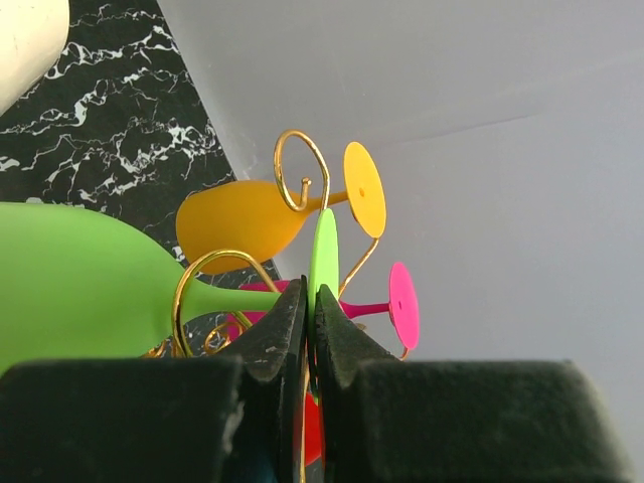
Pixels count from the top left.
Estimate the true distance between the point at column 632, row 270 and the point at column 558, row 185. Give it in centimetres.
17.6
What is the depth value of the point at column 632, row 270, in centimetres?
59.4
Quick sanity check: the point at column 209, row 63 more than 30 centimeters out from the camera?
Yes
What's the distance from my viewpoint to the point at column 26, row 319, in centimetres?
13.5
